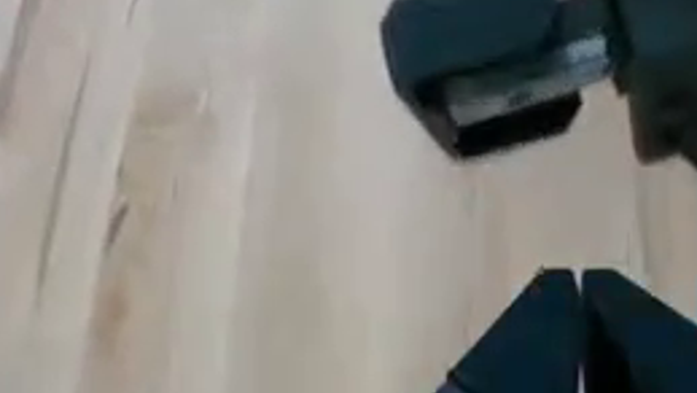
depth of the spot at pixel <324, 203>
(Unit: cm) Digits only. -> 29.2
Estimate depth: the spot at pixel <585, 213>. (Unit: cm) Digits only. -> 27.8
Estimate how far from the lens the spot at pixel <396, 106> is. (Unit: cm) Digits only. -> 30.8
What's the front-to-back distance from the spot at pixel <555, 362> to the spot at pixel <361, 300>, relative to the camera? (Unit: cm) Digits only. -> 19.6
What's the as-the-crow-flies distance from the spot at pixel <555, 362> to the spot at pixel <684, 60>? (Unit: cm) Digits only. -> 8.6
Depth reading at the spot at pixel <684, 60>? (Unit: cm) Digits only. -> 14.3
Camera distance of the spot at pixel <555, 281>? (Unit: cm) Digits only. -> 10.0
